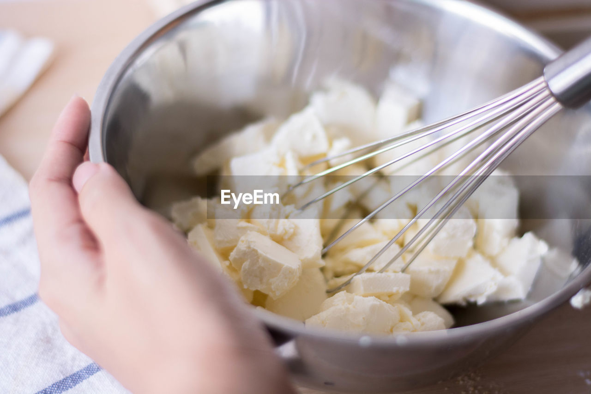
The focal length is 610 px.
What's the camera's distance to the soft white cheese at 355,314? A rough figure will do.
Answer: 25 centimetres
